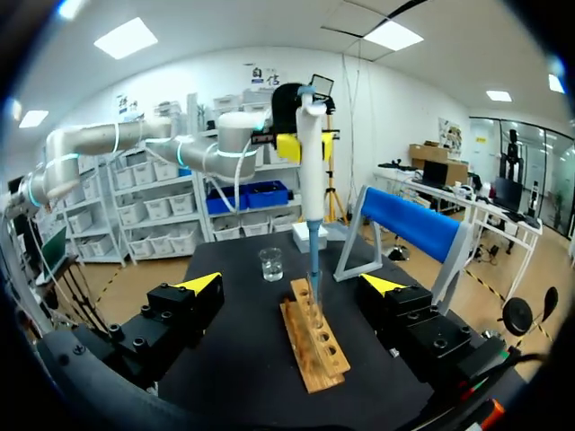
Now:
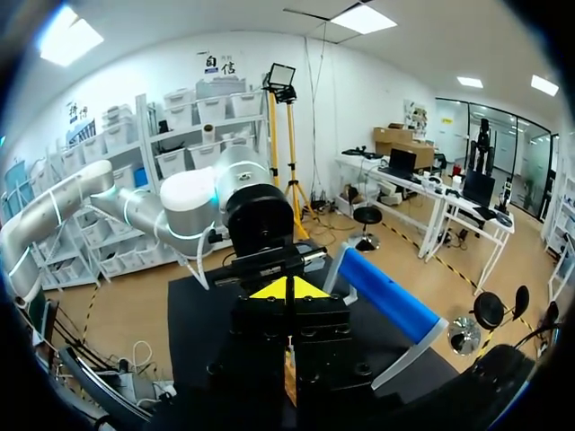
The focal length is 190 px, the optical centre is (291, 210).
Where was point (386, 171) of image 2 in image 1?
[420, 182]
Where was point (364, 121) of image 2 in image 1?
[400, 138]
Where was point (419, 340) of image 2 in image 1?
[444, 257]
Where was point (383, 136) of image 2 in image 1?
[418, 152]
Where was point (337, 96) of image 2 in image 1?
[374, 112]
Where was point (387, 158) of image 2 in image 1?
[421, 171]
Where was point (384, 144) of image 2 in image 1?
[420, 160]
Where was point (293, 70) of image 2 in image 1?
[331, 82]
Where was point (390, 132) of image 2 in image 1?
[425, 149]
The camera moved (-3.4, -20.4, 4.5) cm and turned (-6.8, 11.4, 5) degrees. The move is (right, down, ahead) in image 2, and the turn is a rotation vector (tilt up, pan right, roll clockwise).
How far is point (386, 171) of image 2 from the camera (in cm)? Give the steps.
Match in image 1: (420, 182)
Lens distortion: too large to triangulate
Depth ≈ 190.8 cm
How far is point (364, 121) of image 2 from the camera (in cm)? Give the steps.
Match in image 1: (400, 138)
Lens distortion: too large to triangulate
Depth ≈ 278.7 cm
